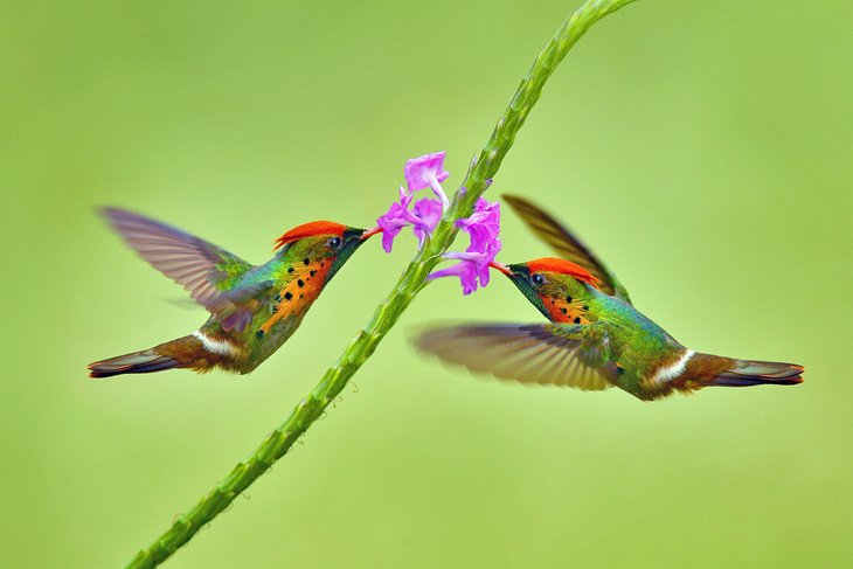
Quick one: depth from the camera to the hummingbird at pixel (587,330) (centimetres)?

Approx. 26.8 centimetres.

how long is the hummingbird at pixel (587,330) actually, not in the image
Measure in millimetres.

Approx. 76 millimetres.

